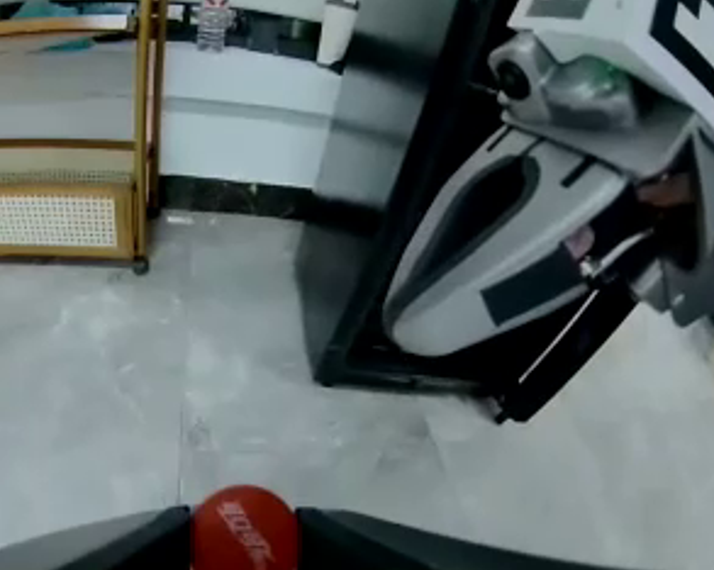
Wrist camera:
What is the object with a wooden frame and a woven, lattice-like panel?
It is a wooden shelf or cart.
depth of the red cap at column 244, row 541
Measure in millimetres. No need to be exact. Write numbers in words.
Seventy-eight millimetres
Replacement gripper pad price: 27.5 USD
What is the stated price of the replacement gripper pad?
27.5 USD
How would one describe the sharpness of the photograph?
Somewhat blurry
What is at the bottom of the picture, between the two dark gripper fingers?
A round red object with pale lettering
Depth of the spot at pixel column 79, row 410 from the viewer? Measure in millimetres. No need to be exact. Write numbers in words.
Four hundred four millimetres
